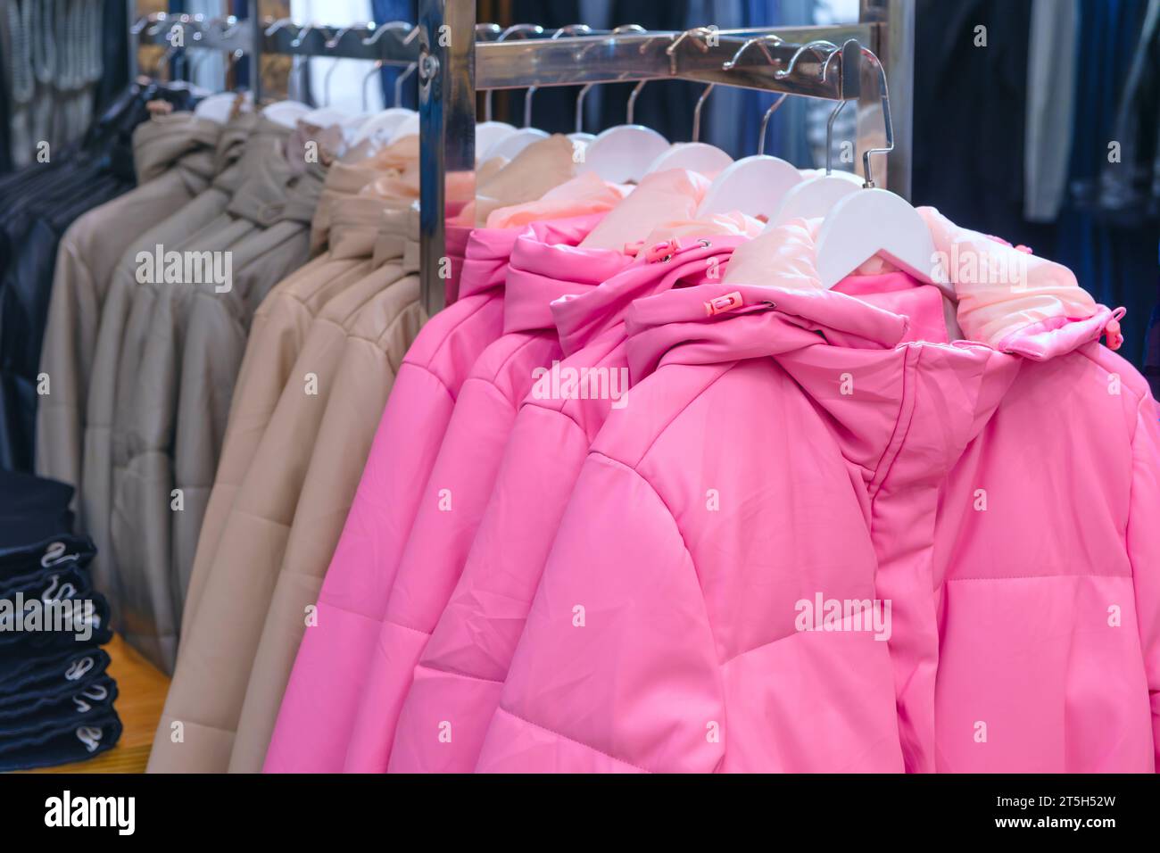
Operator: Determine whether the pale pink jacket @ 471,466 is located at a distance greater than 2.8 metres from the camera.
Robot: no
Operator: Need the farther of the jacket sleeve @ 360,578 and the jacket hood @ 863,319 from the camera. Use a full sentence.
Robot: Measured from the camera, the farther of the jacket sleeve @ 360,578 and the jacket hood @ 863,319 is the jacket sleeve.
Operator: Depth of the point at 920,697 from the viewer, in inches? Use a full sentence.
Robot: The camera is separated from the point at 920,697 by 58.1 inches.
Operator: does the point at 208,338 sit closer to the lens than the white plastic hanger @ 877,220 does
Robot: no
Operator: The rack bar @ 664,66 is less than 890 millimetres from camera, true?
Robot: no
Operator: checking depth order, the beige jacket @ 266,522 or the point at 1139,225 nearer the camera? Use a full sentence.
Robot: Measured from the camera, the closer of the beige jacket @ 266,522 and the point at 1139,225 is the beige jacket @ 266,522.
